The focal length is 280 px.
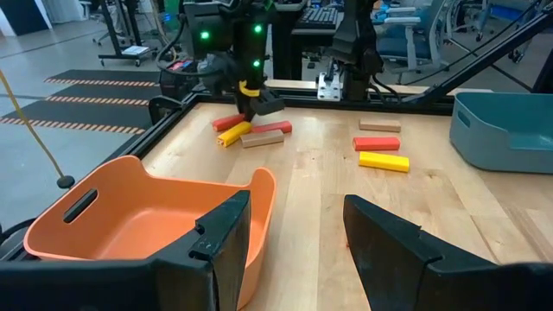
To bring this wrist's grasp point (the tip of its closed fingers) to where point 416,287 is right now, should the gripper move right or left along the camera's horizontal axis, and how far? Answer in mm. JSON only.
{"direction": "right", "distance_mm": 21}

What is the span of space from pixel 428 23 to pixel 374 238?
100.01 inches

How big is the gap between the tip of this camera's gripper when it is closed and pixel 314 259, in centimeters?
21.7

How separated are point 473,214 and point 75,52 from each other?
217.54 inches

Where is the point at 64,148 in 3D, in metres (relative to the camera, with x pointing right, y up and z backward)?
(-1.610, 0.076, -2.080)

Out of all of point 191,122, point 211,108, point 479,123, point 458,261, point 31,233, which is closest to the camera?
point 458,261

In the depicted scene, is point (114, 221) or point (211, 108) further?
point (211, 108)

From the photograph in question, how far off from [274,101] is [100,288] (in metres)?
0.448

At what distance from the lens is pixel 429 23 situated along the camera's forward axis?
210.2 centimetres

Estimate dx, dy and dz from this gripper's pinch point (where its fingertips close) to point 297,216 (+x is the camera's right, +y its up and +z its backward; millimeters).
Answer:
(14, -55, -249)

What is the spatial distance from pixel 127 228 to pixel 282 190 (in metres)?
0.204

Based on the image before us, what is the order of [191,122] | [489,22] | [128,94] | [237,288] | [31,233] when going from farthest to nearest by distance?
[489,22] > [128,94] > [191,122] > [31,233] > [237,288]

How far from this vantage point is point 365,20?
529 mm

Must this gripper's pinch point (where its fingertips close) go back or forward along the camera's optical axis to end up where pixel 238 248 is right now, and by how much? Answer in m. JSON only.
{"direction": "back", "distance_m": 0.028}

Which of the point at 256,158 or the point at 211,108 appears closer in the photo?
the point at 256,158

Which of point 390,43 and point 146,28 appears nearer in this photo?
point 390,43

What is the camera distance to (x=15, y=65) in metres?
3.878

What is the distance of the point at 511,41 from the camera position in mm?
503

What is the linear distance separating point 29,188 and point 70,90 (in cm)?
184.8

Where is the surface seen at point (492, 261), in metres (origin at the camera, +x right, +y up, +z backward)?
(0.231, -0.111, -0.298)

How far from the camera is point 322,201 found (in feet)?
1.244

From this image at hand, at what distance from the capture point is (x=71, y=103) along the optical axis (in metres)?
2.781

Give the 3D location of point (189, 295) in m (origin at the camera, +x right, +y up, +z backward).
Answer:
(-0.015, -0.023, -0.047)

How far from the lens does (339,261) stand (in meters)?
0.302

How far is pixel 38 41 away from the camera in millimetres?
4932

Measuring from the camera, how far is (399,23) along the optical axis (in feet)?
7.026

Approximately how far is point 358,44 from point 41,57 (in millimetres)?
5350
